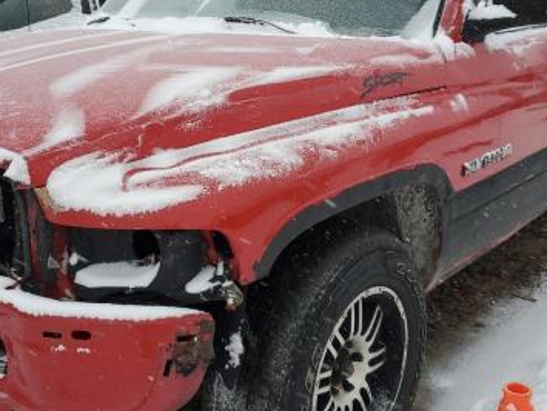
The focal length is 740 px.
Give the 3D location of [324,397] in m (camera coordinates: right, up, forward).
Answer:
(0.15, -0.57, 2.23)

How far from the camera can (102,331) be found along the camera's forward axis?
5.43 feet

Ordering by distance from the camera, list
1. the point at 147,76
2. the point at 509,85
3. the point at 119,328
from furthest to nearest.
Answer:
the point at 509,85 → the point at 147,76 → the point at 119,328

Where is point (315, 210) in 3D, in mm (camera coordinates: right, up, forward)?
(107, -12, 1925)

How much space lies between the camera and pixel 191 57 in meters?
2.20

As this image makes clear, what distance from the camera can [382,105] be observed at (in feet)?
7.35

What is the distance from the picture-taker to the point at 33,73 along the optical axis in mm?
2116

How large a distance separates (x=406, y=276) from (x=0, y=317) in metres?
1.21

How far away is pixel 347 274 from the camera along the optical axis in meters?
2.05

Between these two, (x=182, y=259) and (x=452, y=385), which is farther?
(x=452, y=385)

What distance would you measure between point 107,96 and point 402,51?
999mm

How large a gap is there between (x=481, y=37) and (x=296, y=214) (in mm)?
1235

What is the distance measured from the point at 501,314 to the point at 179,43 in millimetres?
2082

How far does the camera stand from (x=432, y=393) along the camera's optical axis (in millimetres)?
2865

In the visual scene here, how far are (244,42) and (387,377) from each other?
1171 millimetres

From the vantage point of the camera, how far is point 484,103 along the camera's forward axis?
106 inches

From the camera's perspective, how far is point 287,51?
223cm

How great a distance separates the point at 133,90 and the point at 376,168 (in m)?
0.72

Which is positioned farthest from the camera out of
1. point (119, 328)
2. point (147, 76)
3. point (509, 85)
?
point (509, 85)

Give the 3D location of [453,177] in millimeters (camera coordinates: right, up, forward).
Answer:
(610, 94, 2551)

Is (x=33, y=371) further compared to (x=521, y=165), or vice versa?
(x=521, y=165)

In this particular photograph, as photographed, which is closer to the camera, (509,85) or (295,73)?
(295,73)

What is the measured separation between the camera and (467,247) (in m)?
2.84
